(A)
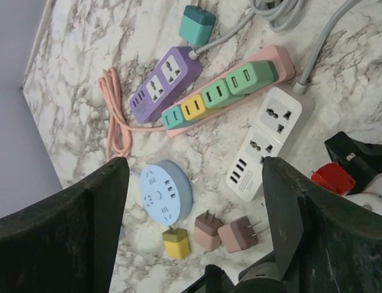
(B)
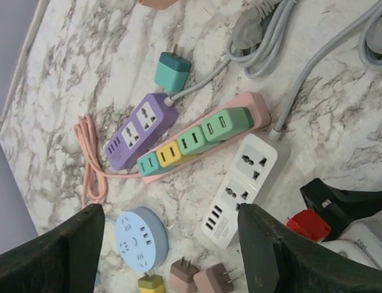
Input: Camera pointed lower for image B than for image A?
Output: No.
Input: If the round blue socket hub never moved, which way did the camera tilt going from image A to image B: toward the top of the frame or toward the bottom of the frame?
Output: Toward the top of the frame.
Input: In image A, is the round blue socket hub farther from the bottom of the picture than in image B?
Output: Yes.
